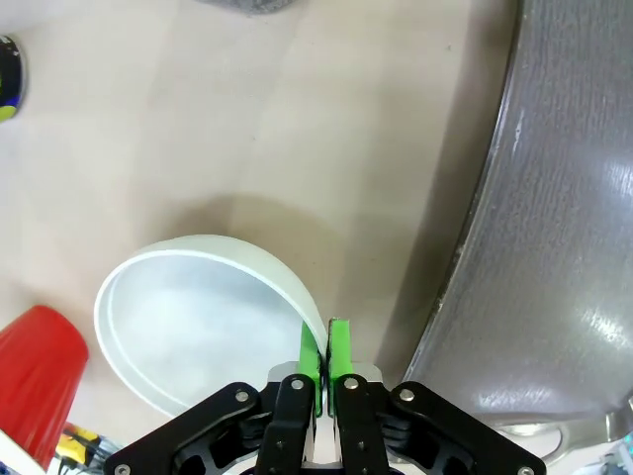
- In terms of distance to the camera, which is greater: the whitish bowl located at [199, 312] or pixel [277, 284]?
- the whitish bowl located at [199, 312]
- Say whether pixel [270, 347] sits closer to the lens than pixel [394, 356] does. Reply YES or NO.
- YES
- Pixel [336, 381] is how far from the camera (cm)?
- about 10.6 centimetres
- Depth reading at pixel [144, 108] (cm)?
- about 13.8 centimetres
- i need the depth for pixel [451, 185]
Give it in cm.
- about 14.6 centimetres
